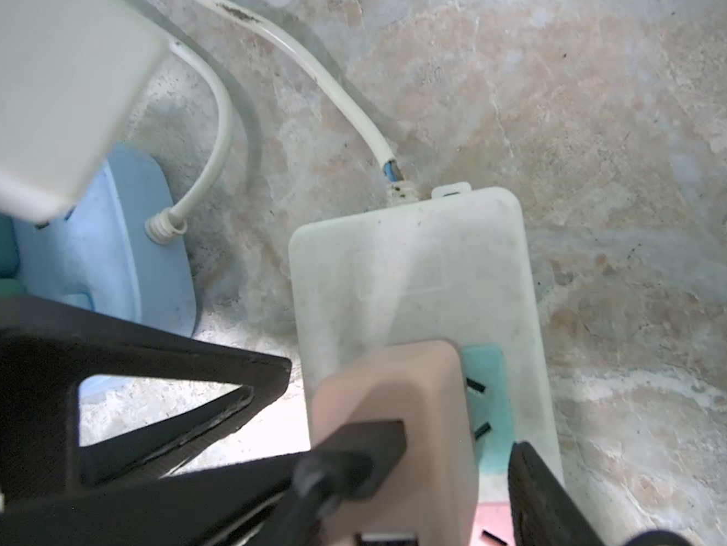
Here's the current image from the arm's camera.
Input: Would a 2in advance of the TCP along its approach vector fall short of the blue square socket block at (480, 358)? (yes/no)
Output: No
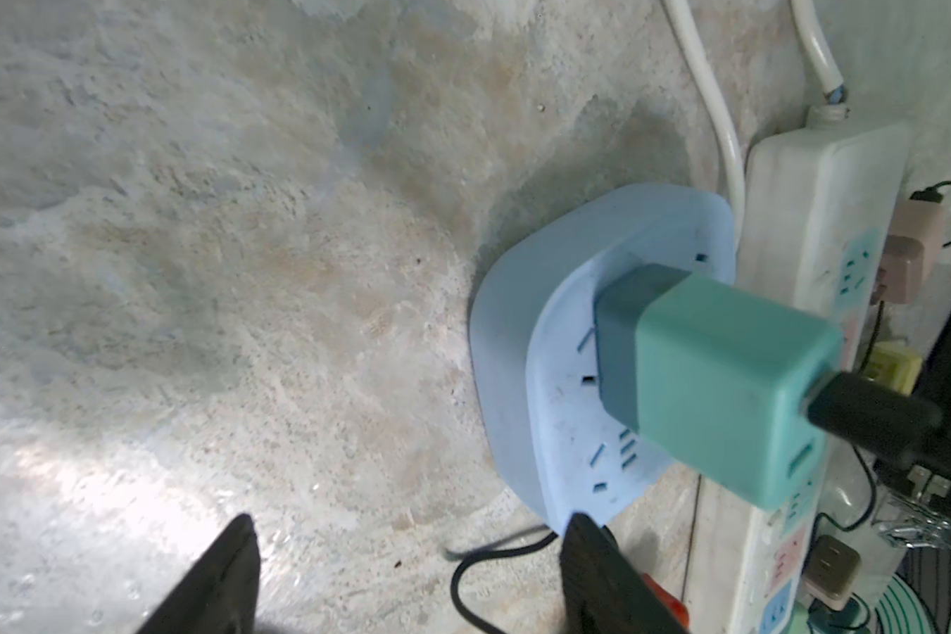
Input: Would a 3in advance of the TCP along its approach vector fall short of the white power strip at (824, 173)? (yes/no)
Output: Yes
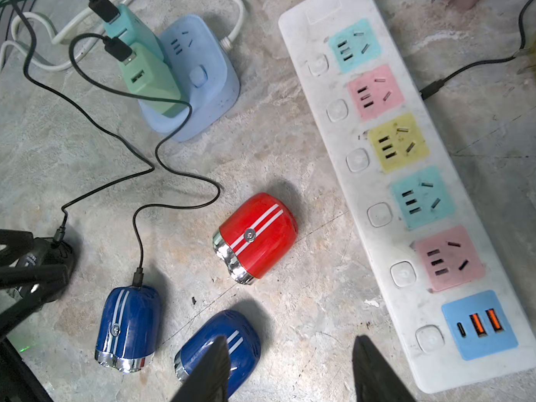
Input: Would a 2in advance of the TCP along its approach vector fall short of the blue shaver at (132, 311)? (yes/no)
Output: Yes
